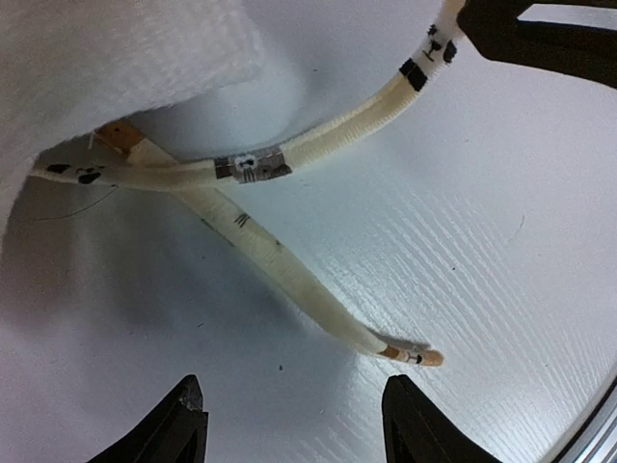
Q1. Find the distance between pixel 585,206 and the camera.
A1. The camera is separated from pixel 585,206 by 132 millimetres.

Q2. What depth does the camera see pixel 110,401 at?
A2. The range from the camera to pixel 110,401 is 108 millimetres.

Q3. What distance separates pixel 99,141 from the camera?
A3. The camera sees pixel 99,141 at a depth of 115 millimetres.

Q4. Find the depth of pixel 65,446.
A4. Pixel 65,446 lies at roughly 104 millimetres from the camera.

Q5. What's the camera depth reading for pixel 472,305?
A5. The range from the camera to pixel 472,305 is 123 millimetres.

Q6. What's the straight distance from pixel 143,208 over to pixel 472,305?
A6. The distance of pixel 143,208 from pixel 472,305 is about 139 millimetres.

